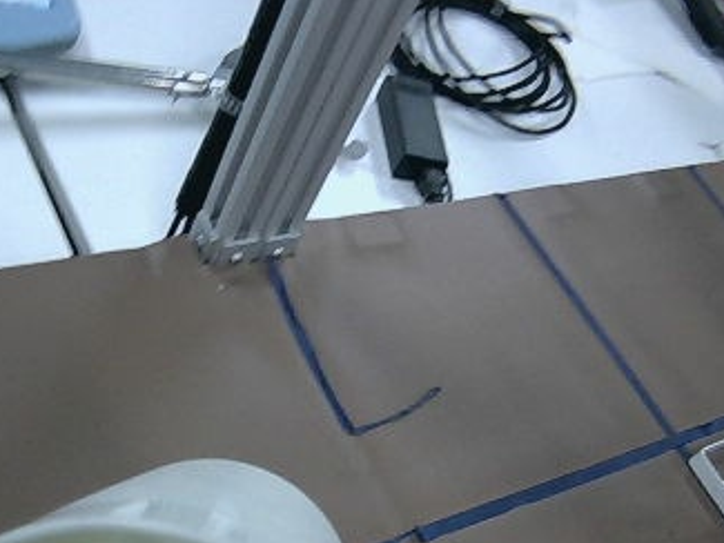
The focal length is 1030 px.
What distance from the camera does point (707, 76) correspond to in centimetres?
126.6

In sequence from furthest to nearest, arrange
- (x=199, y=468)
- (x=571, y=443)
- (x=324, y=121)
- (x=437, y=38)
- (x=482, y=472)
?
1. (x=437, y=38)
2. (x=571, y=443)
3. (x=482, y=472)
4. (x=324, y=121)
5. (x=199, y=468)

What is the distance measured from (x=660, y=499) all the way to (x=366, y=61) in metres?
0.35

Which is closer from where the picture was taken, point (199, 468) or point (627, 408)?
point (199, 468)

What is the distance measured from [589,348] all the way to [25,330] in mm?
402

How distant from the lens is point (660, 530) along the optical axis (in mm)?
673

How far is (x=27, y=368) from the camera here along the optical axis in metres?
0.56

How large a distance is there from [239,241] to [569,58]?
0.64 meters

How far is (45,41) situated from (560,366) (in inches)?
18.15

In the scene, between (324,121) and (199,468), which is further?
(324,121)

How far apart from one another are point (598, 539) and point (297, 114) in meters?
0.32

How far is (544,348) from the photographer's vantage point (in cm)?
74.2

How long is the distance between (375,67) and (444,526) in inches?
10.53

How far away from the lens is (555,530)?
63.8 centimetres

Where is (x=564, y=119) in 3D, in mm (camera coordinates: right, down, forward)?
(206, -154, 1088)

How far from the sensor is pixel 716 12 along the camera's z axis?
1.31m

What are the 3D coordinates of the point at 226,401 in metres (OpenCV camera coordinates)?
(-0.080, 0.077, 0.603)

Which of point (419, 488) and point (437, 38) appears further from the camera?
point (437, 38)

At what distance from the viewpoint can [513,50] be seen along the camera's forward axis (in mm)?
1128

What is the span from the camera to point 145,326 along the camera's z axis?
61.4 cm

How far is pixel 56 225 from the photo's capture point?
736 millimetres

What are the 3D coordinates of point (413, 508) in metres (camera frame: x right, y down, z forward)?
(0.031, 0.141, 0.606)

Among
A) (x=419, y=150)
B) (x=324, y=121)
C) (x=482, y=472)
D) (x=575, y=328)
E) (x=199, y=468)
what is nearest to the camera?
(x=199, y=468)
